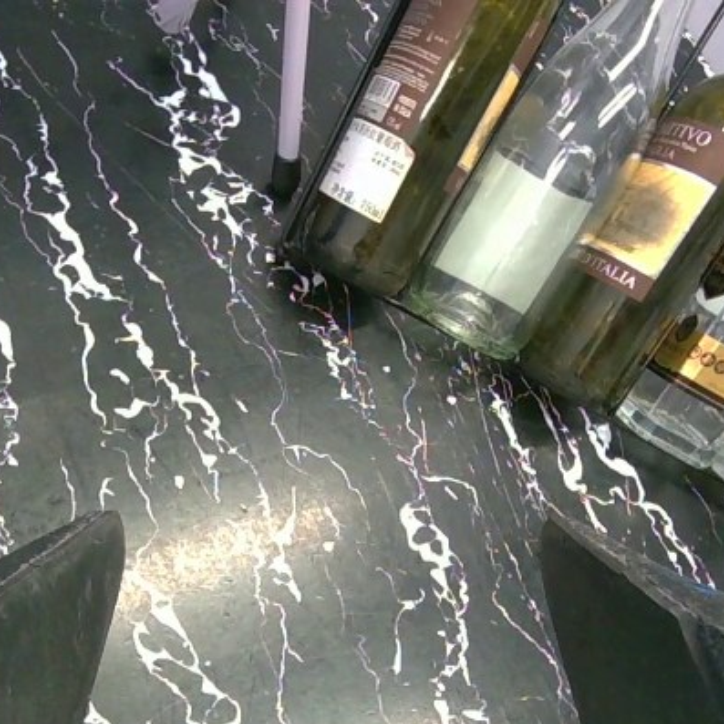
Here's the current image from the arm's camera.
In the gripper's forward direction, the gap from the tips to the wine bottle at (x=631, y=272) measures 26.8 centimeters.
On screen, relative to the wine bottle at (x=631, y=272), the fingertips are lower.
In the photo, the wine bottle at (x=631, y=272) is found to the right of the gripper.
